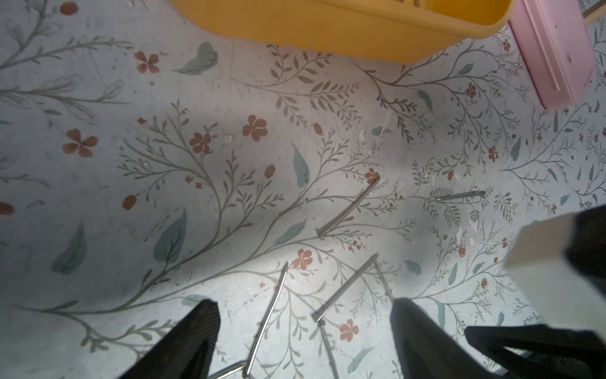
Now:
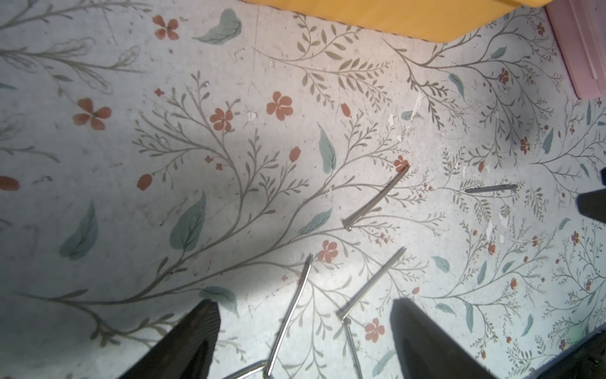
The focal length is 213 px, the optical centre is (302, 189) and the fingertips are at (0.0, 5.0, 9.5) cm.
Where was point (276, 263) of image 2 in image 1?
[253, 272]
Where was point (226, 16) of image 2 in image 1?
[203, 49]
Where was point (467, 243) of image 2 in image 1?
[437, 246]
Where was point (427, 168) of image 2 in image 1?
[397, 179]
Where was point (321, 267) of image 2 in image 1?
[296, 274]
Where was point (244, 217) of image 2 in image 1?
[222, 230]
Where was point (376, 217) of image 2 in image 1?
[349, 226]
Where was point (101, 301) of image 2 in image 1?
[90, 311]
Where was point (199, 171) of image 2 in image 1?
[179, 190]
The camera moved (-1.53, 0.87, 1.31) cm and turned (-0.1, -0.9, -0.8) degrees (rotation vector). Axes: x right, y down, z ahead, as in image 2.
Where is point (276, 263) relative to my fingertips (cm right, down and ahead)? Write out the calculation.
Same point in image 1: (253, 272)
Lens distortion: small
Corrected for the turn = (253, 272) rotated by (0.1, 0.9, 0.8) degrees = (255, 271)
Shift in x = 255 - 276 = -21 px
Pixels from centre = 255 - 302 = -47 px
Depth = (focal length · move right - pixels from centre · move ahead) / shift = (213 · (-1.53) - (-47) · 1.31) / (-21) = (-325.89 - (-61.57)) / (-21) = -264.32 / (-21) = 12.6 cm
Right of the camera ≈ -1.6 cm
Down from the camera ≈ 4.1 cm
Offset = (right, down, depth) - fingertips = (-1.6, 4.1, 12.6) - (0.0, 5.0, 9.5) = (-1.6, -0.9, 3.1) cm
Between the fingers? no
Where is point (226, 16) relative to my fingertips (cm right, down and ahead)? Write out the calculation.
Same point in image 1: (203, 49)
Lens distortion: small
Corrected for the turn = (203, 49) rotated by (0.1, 0.9, 0.8) degrees = (209, 48)
Shift in y = 48 - 16 = 32 px
Pixels from centre = 48 - 189 = -141 px
Depth = (focal length · move down - pixels from centre · move ahead) / shift = (213 · 0.87 - (-141) · 1.31) / 32 = (185.31 - (-184.71)) / 32 = 370.02 / 32 = 11.6 cm
Right of the camera ≈ -4.2 cm
Down from the camera ≈ -8.8 cm
Offset = (right, down, depth) - fingertips = (-4.2, -8.8, 11.6) - (0.0, 5.0, 9.5) = (-4.2, -13.8, 2.1) cm
Between the fingers? no
